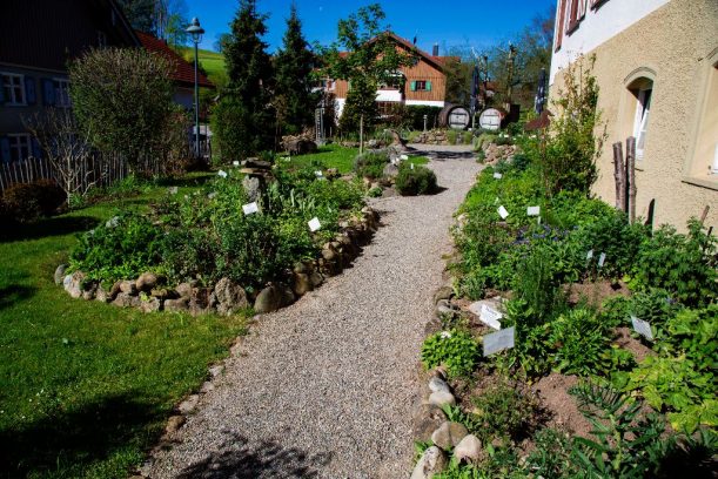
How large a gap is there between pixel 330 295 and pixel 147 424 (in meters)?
3.06

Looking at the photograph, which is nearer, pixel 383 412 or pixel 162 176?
pixel 383 412

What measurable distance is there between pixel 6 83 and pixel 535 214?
1724 cm

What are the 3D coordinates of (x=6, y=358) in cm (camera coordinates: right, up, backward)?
(-342, -116, -465)

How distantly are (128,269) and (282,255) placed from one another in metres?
1.98

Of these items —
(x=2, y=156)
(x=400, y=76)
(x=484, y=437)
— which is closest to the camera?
(x=484, y=437)

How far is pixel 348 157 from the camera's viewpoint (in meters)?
19.2

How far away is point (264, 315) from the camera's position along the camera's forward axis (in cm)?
590

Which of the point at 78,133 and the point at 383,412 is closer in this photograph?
the point at 383,412

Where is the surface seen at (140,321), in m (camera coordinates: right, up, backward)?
(-2.53, -0.94, -5.55)

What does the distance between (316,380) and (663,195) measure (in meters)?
5.06

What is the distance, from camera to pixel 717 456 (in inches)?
110

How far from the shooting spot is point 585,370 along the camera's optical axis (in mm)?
3746

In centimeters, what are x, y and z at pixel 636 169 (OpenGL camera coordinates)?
(416, 105, -720)

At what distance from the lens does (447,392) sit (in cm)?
388

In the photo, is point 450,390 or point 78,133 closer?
point 450,390

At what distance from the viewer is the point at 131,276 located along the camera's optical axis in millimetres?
6141

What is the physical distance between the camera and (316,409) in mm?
4082

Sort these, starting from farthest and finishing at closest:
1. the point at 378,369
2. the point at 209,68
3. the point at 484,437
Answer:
the point at 209,68, the point at 378,369, the point at 484,437

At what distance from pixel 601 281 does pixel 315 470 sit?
12.6ft

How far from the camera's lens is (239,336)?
211 inches

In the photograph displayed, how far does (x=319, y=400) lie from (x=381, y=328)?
1.55m

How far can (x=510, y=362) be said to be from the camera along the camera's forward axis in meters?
4.01
